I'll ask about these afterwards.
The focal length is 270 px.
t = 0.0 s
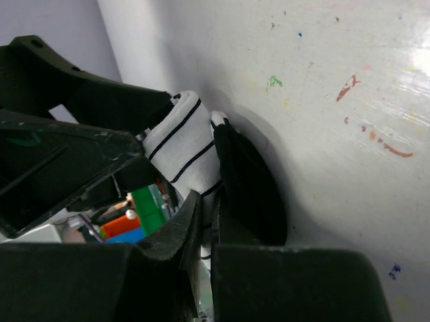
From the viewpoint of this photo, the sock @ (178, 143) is 0.134 metres away.
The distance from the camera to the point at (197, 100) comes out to 0.134 metres.
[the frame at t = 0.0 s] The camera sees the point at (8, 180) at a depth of 0.144 metres.
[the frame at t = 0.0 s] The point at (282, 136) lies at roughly 0.102 metres from the camera.
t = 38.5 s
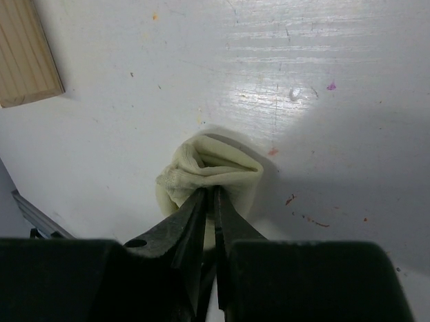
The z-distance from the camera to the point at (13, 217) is 0.637 metres.
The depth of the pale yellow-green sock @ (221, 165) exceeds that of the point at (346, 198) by 0.030 metres.
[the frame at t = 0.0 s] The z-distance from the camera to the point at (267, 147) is 0.115 metres.
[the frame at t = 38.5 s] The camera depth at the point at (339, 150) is 0.111 metres.
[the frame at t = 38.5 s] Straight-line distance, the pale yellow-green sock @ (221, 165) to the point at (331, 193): 0.058 metres.
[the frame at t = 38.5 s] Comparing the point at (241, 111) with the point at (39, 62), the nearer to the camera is the point at (241, 111).
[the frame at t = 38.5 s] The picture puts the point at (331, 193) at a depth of 0.122 metres.
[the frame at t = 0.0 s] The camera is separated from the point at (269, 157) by 0.116 metres.
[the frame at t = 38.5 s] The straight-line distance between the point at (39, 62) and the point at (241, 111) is 0.186 metres.
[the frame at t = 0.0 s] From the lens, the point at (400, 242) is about 0.068 metres away.
